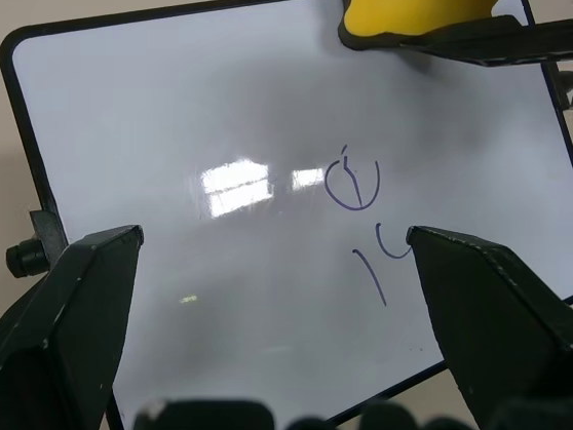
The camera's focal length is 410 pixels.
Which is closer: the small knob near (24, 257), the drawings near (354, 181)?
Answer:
small knob
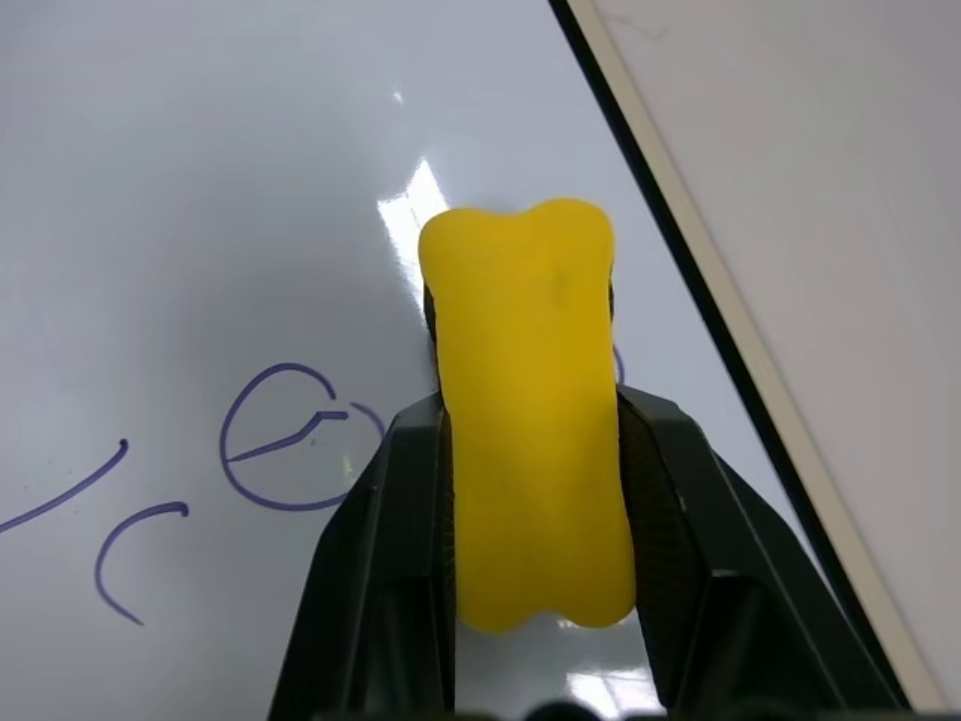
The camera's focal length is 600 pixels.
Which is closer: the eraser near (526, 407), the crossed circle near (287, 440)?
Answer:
eraser
